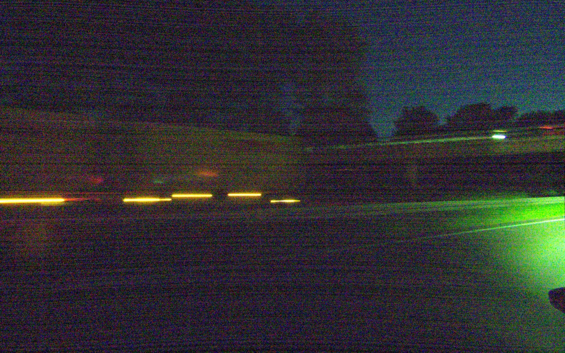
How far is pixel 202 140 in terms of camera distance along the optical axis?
1333 centimetres

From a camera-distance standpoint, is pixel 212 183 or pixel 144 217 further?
pixel 212 183

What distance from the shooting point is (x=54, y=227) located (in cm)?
459

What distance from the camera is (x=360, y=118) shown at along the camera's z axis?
26.6 m

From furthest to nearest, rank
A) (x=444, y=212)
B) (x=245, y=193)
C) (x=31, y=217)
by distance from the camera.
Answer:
(x=245, y=193) → (x=444, y=212) → (x=31, y=217)

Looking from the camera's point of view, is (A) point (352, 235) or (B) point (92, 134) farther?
(B) point (92, 134)

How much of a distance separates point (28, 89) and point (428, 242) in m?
28.2

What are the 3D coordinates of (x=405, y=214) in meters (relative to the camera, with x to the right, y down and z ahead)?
(4.06, 1.15, 9.71)

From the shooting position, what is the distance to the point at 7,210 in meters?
4.56

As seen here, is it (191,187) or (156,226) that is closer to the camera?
(156,226)

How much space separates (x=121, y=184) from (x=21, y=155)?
3.21 m

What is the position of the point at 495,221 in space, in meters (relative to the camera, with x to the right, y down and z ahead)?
(7.41, 1.45, 10.15)

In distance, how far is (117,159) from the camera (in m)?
11.7

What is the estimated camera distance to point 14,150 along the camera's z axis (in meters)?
10.1

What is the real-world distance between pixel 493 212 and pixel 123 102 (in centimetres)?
1966

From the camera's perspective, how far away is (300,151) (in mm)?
16035

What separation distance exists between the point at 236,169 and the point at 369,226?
8.12m

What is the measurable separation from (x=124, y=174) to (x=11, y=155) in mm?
3487

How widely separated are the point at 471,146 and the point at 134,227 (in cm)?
3795

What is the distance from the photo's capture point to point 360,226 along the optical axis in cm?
739

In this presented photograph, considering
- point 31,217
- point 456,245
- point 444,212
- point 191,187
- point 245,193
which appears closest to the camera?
point 31,217

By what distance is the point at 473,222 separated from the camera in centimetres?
949

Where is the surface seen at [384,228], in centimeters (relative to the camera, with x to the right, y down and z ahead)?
(265, 127, 768)
